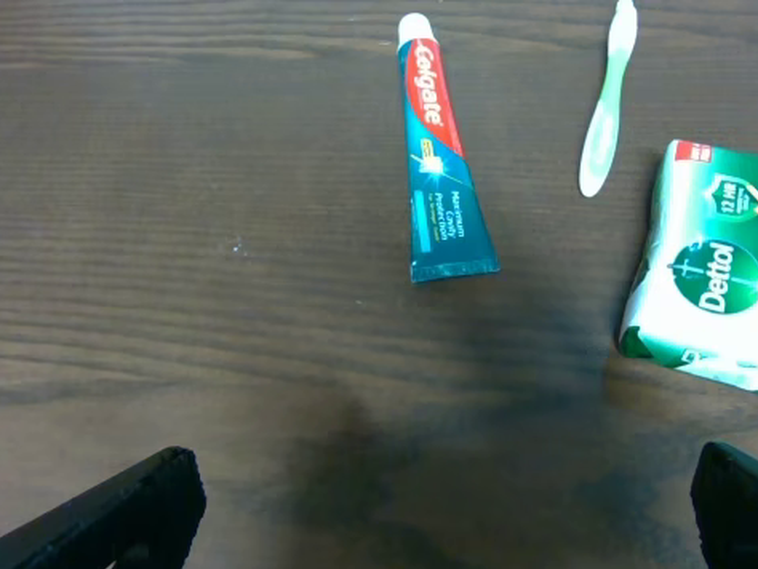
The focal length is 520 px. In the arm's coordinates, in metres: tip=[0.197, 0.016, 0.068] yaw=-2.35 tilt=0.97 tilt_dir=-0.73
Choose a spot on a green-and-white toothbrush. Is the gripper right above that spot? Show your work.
Green-and-white toothbrush: at (602, 133)
Going straight down, the gripper lands at: (447, 518)
Error right in the image ≈ 0.070 m
Error up in the image ≈ 0.156 m
Image right, in the arm's axes = (cos(yaw), sin(yaw)) = (cos(-2.35), sin(-2.35)) = (-0.703, -0.711)
Image up, in the arm's axes = (-sin(yaw), cos(yaw)) = (0.711, -0.703)
Move = error right × image right + error up × image up = 0.070 × (-0.703, -0.711) + 0.156 × (0.711, -0.703) = (0.062, -0.159) m
Target = tip + move = (0.197, 0.016) + (0.062, -0.159) = (0.259, -0.143) m
Length of the move = √(0.062² + (-0.159)²) = 0.171 m
Lined up (within 0.02 m)? 0.171 ≥ 0.02, so no
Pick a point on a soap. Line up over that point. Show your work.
Soap: at (723, 309)
Going straight down, the gripper lands at: (447, 518)
Error right in the image ≈ 0.088 m
Error up in the image ≈ 0.057 m
Image right, in the arm's axes = (cos(yaw), sin(yaw)) = (cos(-2.35), sin(-2.35)) = (-0.703, -0.711)
Image up, in the arm's axes = (-sin(yaw), cos(yaw)) = (0.711, -0.703)
Move = error right × image right + error up × image up = 0.088 × (-0.703, -0.711) + 0.057 × (0.711, -0.703) = (-0.021, -0.103) m
Target = tip + move = (0.197, 0.016) + (-0.021, -0.103) = (0.176, -0.087) m
Length of the move = √((-0.021)² + (-0.103)²) = 0.105 m
Lined up to begin with (within 0.02 m)? 0.105 ≥ 0.02, so no
